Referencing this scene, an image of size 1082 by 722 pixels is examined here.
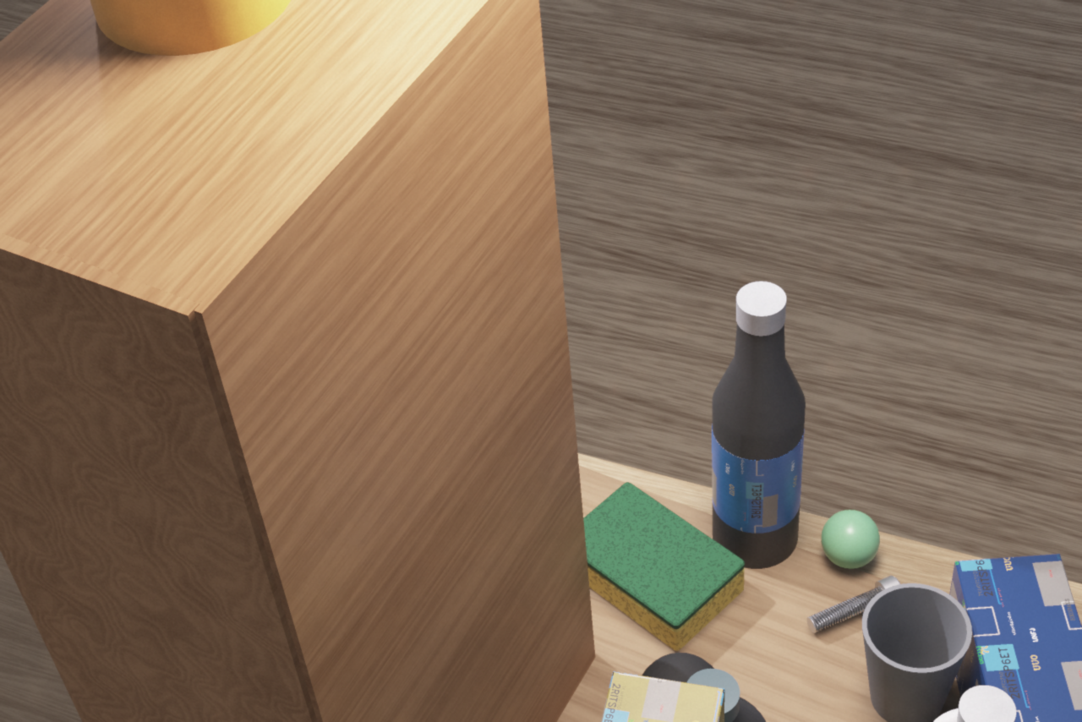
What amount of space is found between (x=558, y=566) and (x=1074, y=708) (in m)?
0.315

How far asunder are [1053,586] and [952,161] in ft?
6.135

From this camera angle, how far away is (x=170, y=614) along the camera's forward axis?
0.810 metres

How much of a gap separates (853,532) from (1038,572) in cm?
13.0

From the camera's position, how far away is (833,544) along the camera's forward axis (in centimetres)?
117.9

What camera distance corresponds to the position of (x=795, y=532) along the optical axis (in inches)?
47.24

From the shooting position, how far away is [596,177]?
2.899 meters

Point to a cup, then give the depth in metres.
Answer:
[913, 642], 1.122 metres

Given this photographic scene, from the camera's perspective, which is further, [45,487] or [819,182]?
[819,182]

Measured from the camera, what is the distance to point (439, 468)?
2.786ft

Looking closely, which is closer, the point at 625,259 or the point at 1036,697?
the point at 1036,697

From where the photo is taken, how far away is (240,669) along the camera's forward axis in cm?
81.4

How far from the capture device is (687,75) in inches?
121.02

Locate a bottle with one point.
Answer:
(757, 436)

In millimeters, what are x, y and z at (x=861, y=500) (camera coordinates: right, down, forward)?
(439, 190, 2388)

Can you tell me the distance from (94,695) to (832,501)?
159.1 cm

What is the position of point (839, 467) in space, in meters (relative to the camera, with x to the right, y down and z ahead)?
(0.416, 0.149, 2.431)

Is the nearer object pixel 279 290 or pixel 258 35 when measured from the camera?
pixel 279 290

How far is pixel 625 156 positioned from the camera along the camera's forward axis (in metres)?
2.932
